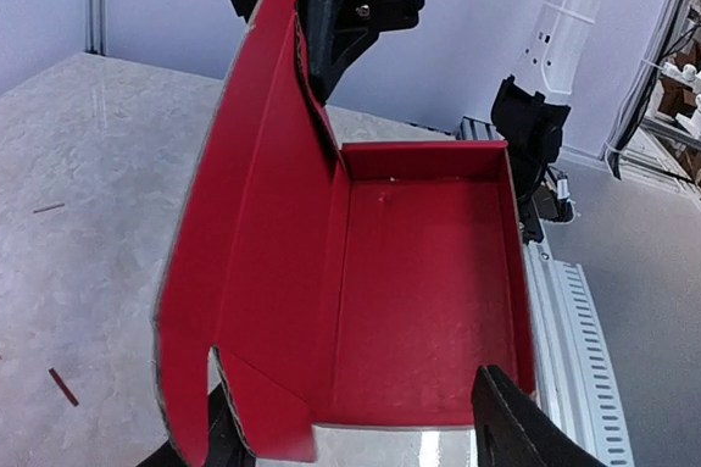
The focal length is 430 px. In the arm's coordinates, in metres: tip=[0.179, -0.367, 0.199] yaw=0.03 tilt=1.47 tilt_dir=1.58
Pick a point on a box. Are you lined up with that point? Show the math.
Box: at (350, 278)
Where the gripper would land if it went straight down: below the image
Offset right in the image ≈ 0.003 m
Offset up in the image ≈ 0.075 m
Image right, in the arm's axes = (cos(yaw), sin(yaw)) = (cos(0.03), sin(0.03)) = (1.000, 0.030)
Image up, in the arm's axes = (-sin(yaw), cos(yaw)) = (-0.030, 1.000)
Move = offset right * image right + offset up * image up = 0.003 * (1.000, 0.030) + 0.075 * (-0.030, 1.000) = (0.001, 0.075) m
Goal = tip + move = (0.179, -0.367) + (0.001, 0.075) = (0.180, -0.292) m
Length of the move = sqrt(0.001^2 + 0.075^2) = 0.075 m
Lined up (within 0.02 m)? 0.075 >= 0.02, so no
